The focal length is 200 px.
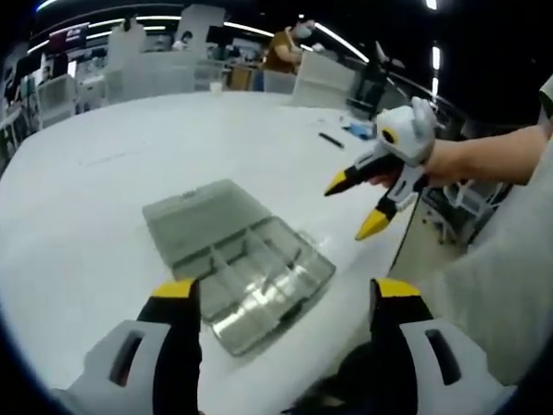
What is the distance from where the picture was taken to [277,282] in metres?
0.25

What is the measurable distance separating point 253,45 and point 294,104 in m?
4.01

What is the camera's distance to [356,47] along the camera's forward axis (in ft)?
11.00

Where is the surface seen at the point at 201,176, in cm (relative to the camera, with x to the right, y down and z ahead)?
(-15.4, -6.2, 37.9)

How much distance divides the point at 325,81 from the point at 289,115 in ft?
1.85

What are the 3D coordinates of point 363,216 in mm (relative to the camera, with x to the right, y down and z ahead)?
(194, 21, 411)

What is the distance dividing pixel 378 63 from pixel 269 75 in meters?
1.35

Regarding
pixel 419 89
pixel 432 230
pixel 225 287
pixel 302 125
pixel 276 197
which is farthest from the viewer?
pixel 419 89

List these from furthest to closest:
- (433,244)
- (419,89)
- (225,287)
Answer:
1. (419,89)
2. (433,244)
3. (225,287)

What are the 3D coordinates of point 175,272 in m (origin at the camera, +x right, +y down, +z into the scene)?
(-0.108, 0.071, 0.183)

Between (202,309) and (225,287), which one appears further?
(225,287)

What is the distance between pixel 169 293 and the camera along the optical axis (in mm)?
86

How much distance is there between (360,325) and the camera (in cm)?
22.1

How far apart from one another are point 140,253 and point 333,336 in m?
0.28

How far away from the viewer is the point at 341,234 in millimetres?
350

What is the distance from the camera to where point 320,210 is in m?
0.39

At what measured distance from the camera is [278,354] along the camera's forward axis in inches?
7.07

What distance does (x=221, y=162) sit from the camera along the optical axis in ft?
1.42

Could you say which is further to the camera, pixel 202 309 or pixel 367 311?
pixel 367 311

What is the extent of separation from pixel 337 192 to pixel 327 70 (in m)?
1.21

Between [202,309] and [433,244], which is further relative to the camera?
[433,244]

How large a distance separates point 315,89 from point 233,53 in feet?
12.10

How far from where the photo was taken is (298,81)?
986mm
